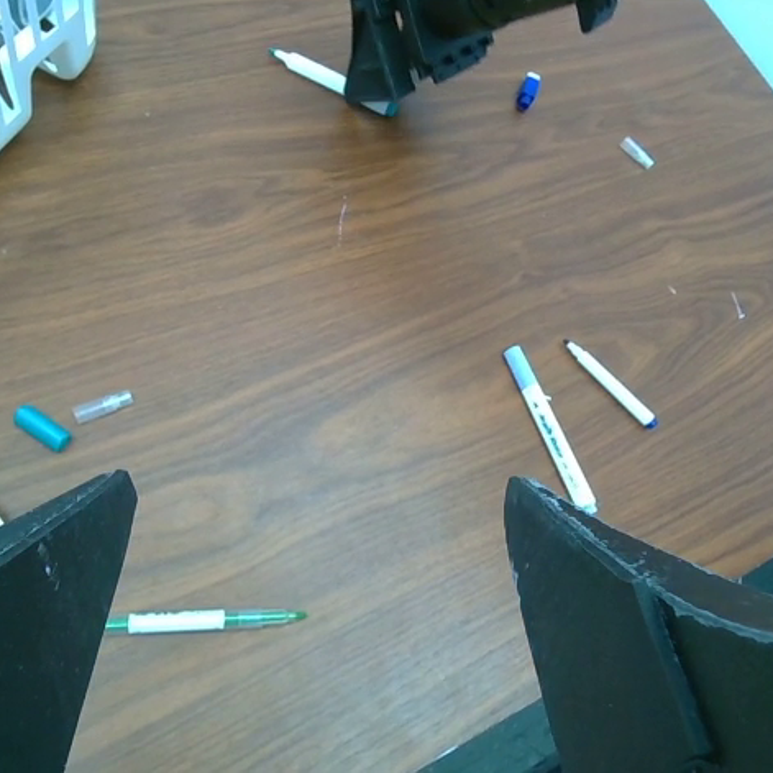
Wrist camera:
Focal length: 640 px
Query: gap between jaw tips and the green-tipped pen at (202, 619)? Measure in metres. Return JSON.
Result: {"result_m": 0.222}
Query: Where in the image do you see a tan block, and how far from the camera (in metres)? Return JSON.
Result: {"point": null, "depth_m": null}
